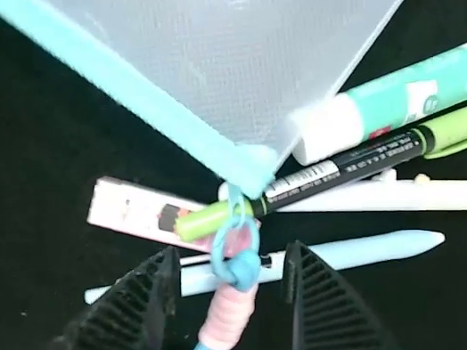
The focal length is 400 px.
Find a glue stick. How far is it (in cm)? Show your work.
Location: (397, 90)
Opposite edges: (388, 74), (409, 123)
Apparent size = sqrt((409 - 388)**2 + (123 - 74)**2) = 53 px
Real size ~ 2.0 cm
Distance = focal length * real size / apparent size = 400 * 2.0 / 53 = 15.1 cm
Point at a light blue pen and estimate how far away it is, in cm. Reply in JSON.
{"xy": [362, 250], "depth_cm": 16.7}
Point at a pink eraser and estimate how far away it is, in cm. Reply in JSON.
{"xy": [135, 208], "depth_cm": 14.2}
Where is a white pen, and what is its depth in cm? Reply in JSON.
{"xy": [397, 195], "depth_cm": 16.2}
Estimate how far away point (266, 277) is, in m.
0.16
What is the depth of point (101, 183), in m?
0.14
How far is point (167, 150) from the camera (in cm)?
15.4
